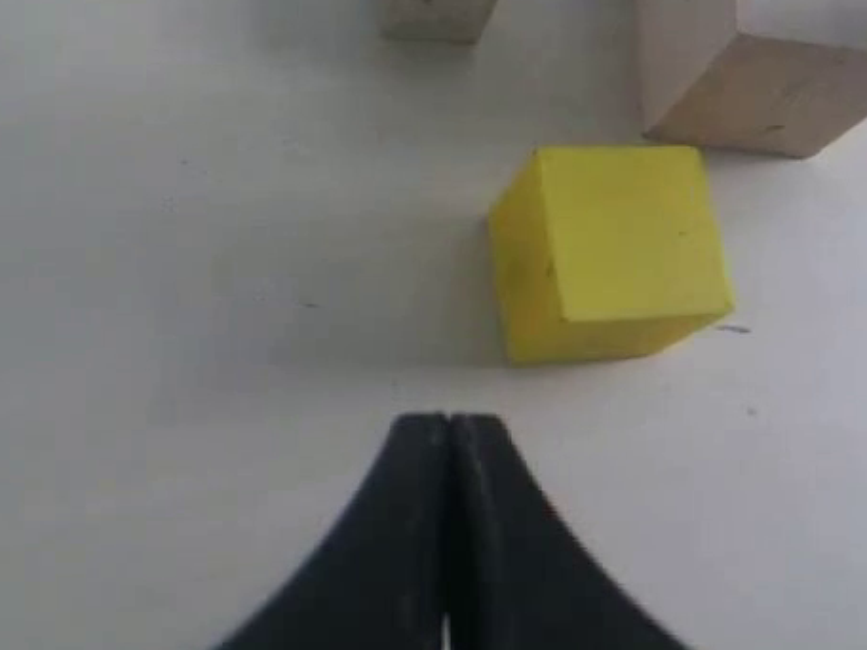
Which edge should a side-to-side scan start from, left or right, if the yellow cube at (609,259) is meant to come after the small wood cube at (786,16)?
right
After rotating the picture a whole turn, is the small wood cube at (786,16) on the left or right of the yellow cube at (609,259)?
right
